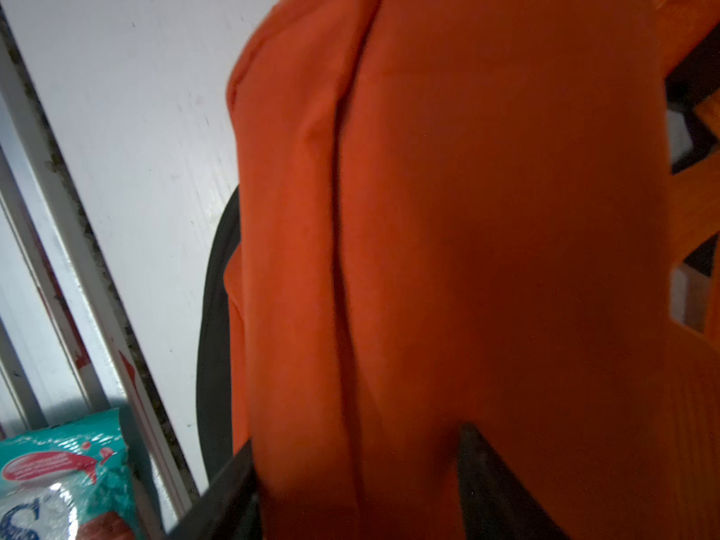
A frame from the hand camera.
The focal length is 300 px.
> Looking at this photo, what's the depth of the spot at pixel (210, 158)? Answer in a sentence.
The distance between the lens and the spot at pixel (210, 158) is 13.6 centimeters.
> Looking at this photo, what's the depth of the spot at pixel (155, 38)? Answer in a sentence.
The distance between the lens and the spot at pixel (155, 38) is 13.1 centimeters.
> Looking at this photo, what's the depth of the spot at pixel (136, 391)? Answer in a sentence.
The distance between the lens and the spot at pixel (136, 391) is 14.8 centimeters.
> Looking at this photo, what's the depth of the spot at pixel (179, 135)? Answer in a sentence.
The distance between the lens and the spot at pixel (179, 135) is 13.5 centimeters.
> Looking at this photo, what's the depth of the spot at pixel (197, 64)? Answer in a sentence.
The distance between the lens and the spot at pixel (197, 64) is 13.2 centimeters.
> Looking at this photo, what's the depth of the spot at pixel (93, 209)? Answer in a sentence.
The distance between the lens and the spot at pixel (93, 209) is 13.9 centimeters.
